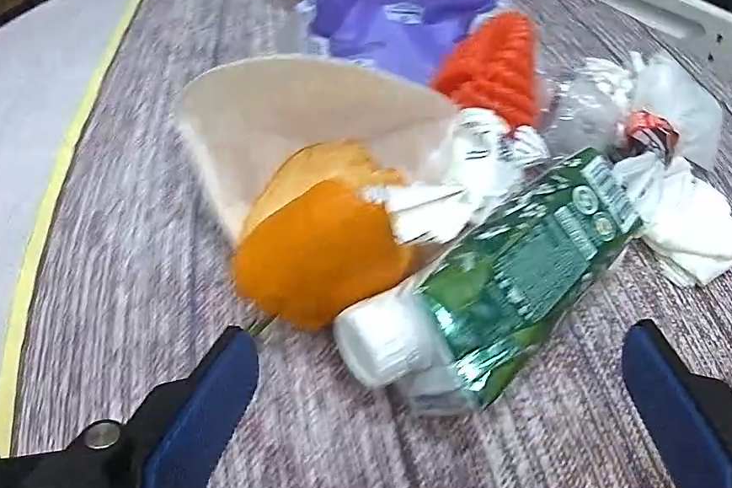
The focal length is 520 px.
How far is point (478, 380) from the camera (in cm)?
15.2
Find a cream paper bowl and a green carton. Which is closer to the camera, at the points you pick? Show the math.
Cream paper bowl: at (305, 120), depth ≈ 20.8 cm
Green carton: at (515, 272), depth ≈ 17.1 cm
Compare the depths: 17.1 < 20.8
Closer to the camera: green carton
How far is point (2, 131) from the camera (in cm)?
25.4
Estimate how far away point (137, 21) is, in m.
0.373
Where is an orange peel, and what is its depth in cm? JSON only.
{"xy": [313, 247], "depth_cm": 15.5}
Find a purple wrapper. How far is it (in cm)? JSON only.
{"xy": [398, 19], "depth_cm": 34.4}
